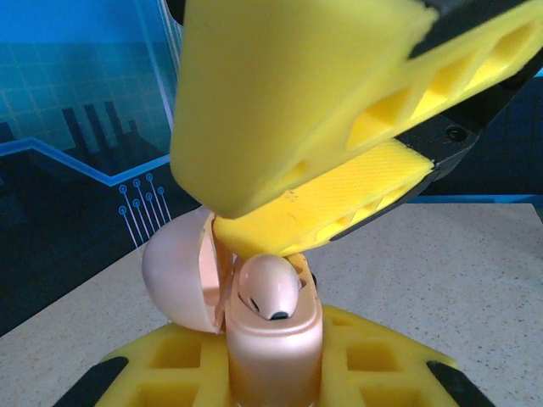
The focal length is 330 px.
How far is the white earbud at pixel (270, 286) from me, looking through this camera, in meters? 0.064 meters.
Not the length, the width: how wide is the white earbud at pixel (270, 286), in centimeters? 1.2 centimeters.
